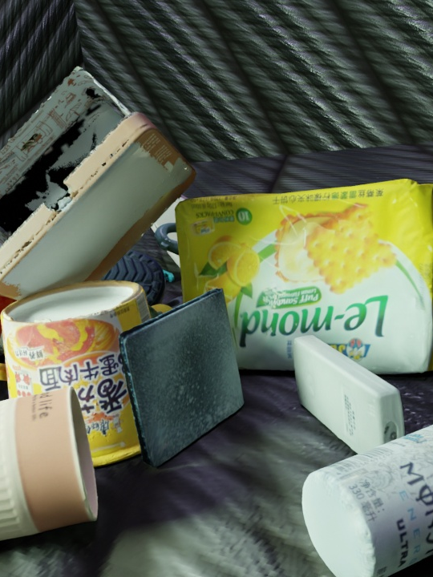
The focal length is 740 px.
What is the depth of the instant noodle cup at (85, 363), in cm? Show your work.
Opposite edges: (97, 281), (97, 466)
Physical size ~ 14.3 cm
Size in pixels = 466 - 281 = 185 px
Depth = focal length * physical size / size in pixels = 740 * 14.3 / 185 = 57.2 cm
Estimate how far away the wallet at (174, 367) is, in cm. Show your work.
Opposite edges: (220, 290), (150, 465)
Physical size ~ 13.8 cm
Size in pixels = sqrt((220 - 150)**2 + (465 - 290)**2) = 188 px
Depth = focal length * physical size / size in pixels = 740 * 13.8 / 188 = 54.3 cm
